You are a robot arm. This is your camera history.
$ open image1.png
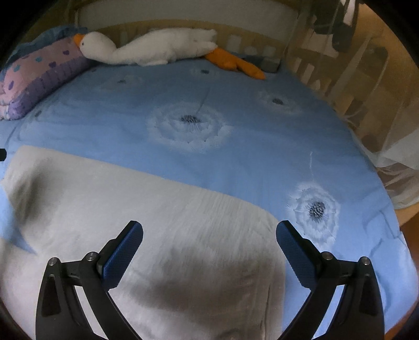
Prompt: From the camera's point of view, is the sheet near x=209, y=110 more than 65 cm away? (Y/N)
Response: N

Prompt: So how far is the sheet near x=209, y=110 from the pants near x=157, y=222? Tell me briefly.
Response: Estimated: 29.6 cm.

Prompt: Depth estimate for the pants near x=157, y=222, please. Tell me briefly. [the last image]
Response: 19.4 cm from the camera.

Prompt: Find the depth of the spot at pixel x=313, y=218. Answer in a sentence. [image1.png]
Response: I'd estimate 23.3 cm.

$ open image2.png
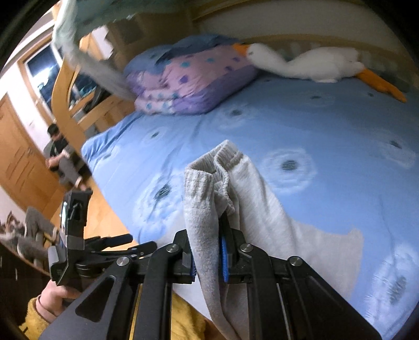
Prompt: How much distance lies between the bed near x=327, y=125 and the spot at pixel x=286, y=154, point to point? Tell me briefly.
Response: About 19.2 cm, straight-line.

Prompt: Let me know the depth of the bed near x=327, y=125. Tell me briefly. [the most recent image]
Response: About 37.1 cm from the camera.

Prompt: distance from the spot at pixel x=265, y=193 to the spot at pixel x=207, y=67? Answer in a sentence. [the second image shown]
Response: My estimate is 66.7 cm.

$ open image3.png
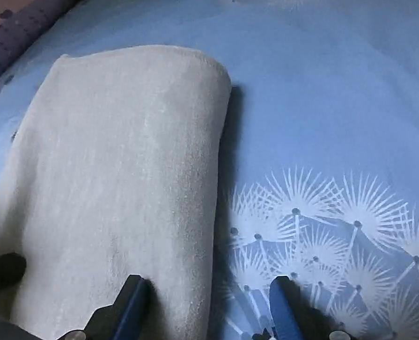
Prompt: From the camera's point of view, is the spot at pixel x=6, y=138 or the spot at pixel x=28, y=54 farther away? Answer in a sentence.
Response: The spot at pixel x=28, y=54, it's more distant.

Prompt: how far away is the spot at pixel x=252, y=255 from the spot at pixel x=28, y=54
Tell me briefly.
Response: Roughly 76.2 cm in a straight line.

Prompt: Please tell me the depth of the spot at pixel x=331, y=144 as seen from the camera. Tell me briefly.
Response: 14.6 cm from the camera.

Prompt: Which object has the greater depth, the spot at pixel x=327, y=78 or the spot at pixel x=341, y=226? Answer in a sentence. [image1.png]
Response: My answer is the spot at pixel x=327, y=78.

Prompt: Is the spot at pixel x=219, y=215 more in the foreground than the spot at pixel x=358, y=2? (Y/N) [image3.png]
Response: Y

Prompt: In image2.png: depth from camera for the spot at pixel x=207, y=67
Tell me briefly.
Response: Close to 59.5 cm.

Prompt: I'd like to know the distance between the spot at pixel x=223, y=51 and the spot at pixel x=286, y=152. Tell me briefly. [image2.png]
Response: Just about 67.6 cm.

